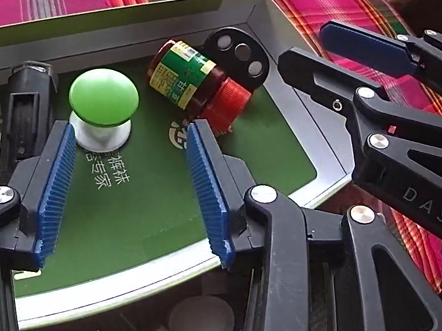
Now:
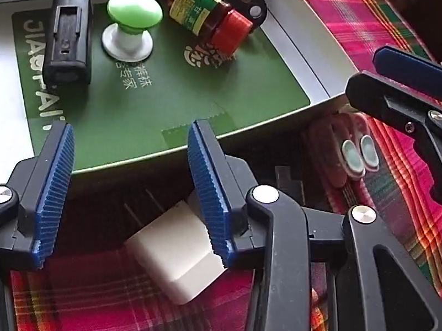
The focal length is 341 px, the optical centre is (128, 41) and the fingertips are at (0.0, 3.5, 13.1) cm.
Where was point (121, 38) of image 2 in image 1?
[91, 127]
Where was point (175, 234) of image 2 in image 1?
out of view
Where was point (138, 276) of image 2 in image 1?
out of view
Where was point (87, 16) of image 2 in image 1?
[48, 101]
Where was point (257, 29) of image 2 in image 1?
[258, 88]
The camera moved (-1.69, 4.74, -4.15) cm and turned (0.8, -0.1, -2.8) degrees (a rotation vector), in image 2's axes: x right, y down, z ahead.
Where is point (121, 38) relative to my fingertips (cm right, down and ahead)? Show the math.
Same point in image 1: (91, 127)
Lens distortion: small
Without the rotation = (91, 127) rotated by (-0.8, 0.1, 2.8) degrees = (87, 130)
Parallax in y = 130 - 38 = 92 px
Pixels from centre = 130 - 41 = 89 px
Depth = (focal length * move down - pixels from centre * move ahead) / parallax = (341 * 4.74 - 89 * (-4.15)) / 92 = (1616.34 - (-369.35)) / 92 = 1985.69 / 92 = 21.6 cm
Right of the camera = (x - centre x) * depth / focal length = (121 - 128) * 21.6 / 341 = -0.4 cm
Down from the camera = (y - centre y) * depth / focal length = (38 - 41) * 21.6 / 341 = -0.2 cm
From the fingertips = (right, down, depth) - fingertips = (-0.4, -0.2, 21.6) - (0.0, 3.5, 13.1) = (-0.4, -3.7, 8.5) cm
If I closed now, would that point be between the fingertips? no
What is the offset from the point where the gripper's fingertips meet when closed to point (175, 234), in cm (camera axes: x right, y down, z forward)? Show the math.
Same point in image 1: out of view, so can't triangulate
Estimated depth ~ 13.0 cm
Right of the camera ~ 2.1 cm
Down from the camera ~ 8.4 cm
From the fingertips = (right, down, depth) - fingertips = (2.1, 8.4, 13.0) - (0.0, 3.5, 13.1) = (2.1, 4.9, -0.1) cm
If I closed now, would that point be between the fingertips? no
